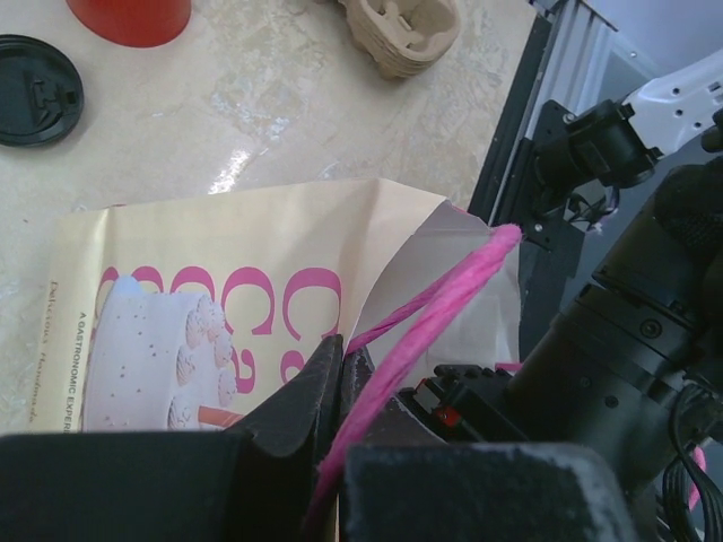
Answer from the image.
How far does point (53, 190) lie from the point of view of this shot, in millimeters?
358 millimeters
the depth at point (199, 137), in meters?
0.409 meters
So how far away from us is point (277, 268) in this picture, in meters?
0.186 meters
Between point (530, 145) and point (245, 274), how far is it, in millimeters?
473 millimeters
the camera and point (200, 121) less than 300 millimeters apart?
No
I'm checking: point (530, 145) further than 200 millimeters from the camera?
Yes
